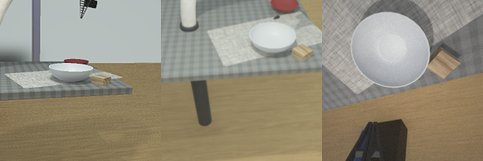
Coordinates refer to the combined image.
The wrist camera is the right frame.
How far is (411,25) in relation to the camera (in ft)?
0.91

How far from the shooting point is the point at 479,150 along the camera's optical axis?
1.91 metres

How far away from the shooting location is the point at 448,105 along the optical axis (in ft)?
4.77

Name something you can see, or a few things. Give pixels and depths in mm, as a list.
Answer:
- block (442,63): 322 mm
- bowl (390,49): 342 mm

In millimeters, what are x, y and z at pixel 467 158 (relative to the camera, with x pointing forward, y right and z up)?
(2073, 1032, -1241)

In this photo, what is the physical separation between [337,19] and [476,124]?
180.5 centimetres

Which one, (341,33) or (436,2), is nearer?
(436,2)

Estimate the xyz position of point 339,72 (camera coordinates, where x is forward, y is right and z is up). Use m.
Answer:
(0.414, -0.224, 0.027)

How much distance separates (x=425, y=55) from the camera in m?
0.30

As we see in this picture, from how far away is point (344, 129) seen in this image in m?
2.02

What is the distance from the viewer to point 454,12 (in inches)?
11.05

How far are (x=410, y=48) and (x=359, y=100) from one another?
303 mm

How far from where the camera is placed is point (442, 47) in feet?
1.08

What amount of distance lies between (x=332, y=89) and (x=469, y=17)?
0.50 meters

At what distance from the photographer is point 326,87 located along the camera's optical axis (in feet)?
1.52

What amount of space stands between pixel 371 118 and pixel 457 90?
1.19 metres
